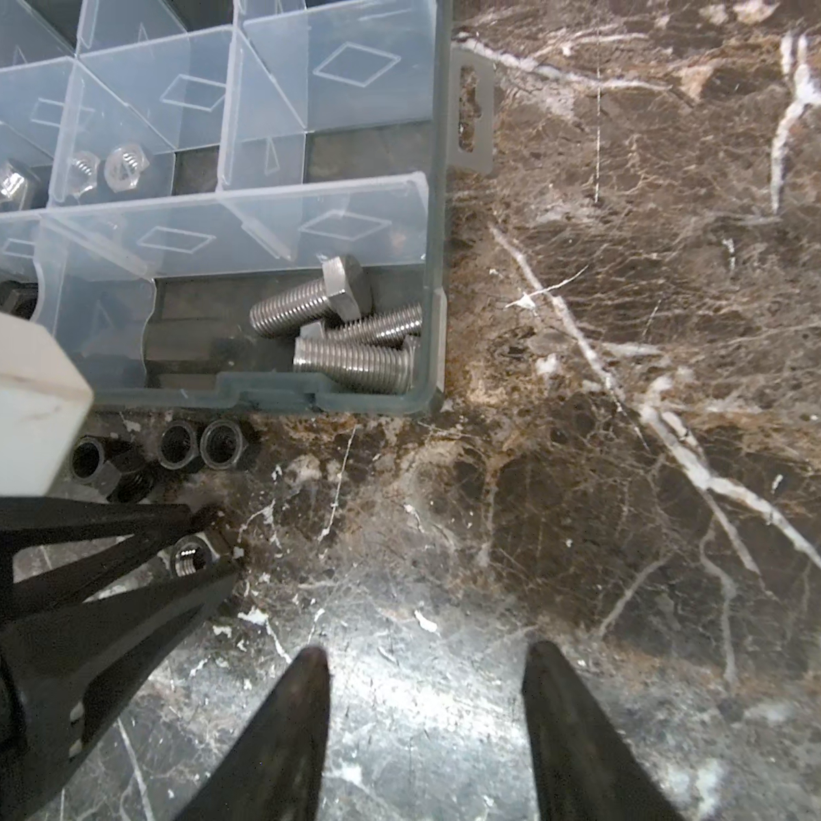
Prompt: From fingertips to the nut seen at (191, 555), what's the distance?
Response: Looks like 14.8 cm.

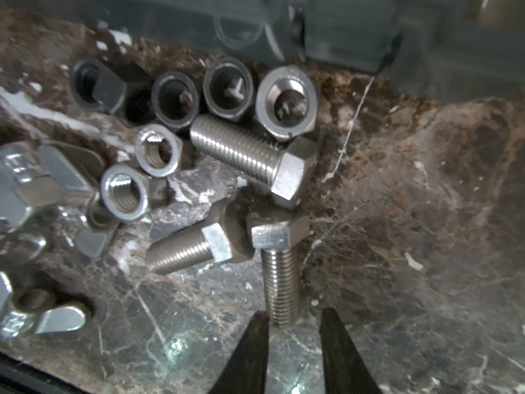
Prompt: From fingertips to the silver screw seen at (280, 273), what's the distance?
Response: Looks like 2.0 cm.

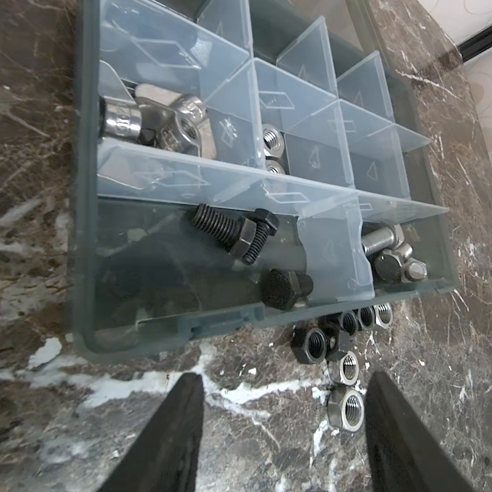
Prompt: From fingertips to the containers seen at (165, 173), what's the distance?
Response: Looks like 9.4 cm.

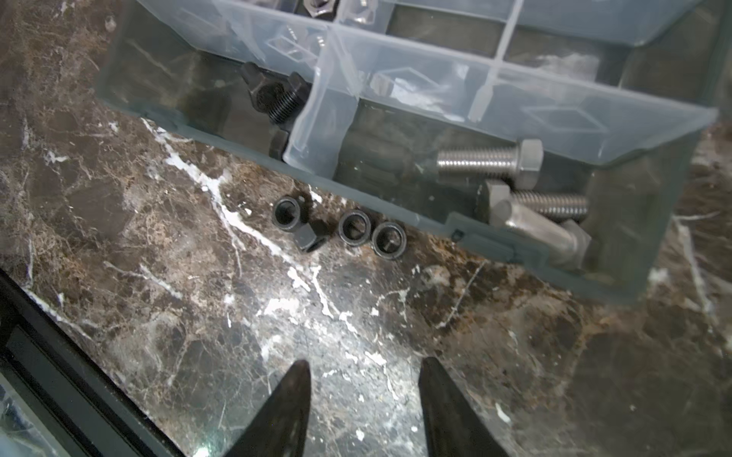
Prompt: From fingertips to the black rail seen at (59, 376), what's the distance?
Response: Looks like 27.7 cm.

